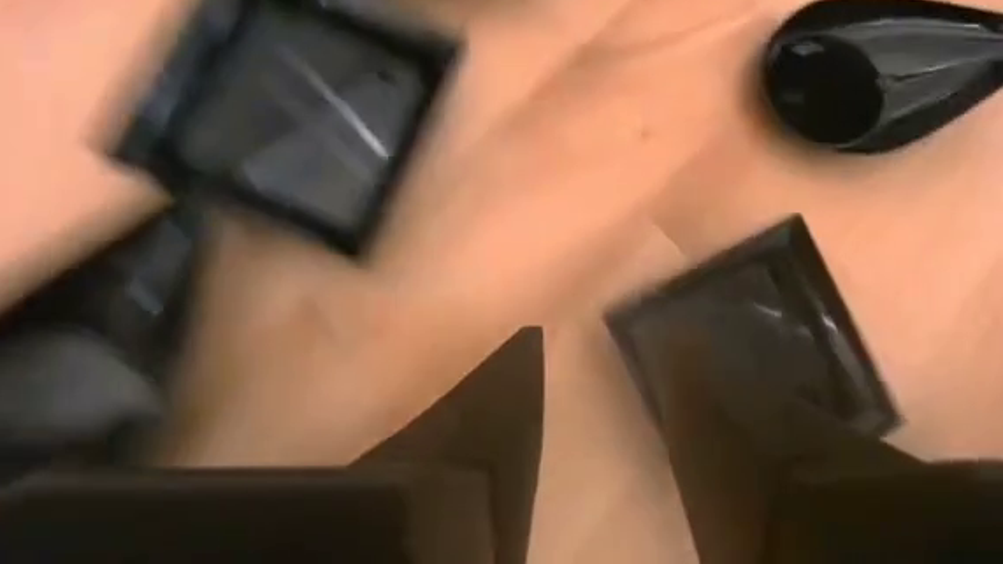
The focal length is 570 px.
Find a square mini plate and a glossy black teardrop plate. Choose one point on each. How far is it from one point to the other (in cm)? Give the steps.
Square mini plate: at (757, 299), depth ≈ 14.9 cm
Glossy black teardrop plate: at (882, 62), depth ≈ 16.8 cm
Gap across the image ≈ 8.2 cm
Depth gap = 16.8 - 14.9 = 1.9 cm
Distance = sqrt(gap across the image^2 + depth gap^2) = sqrt(8.2^2 + 1.9^2) = 8.4 cm
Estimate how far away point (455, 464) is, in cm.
5.7
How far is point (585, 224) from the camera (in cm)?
15.7
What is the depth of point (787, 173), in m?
0.17
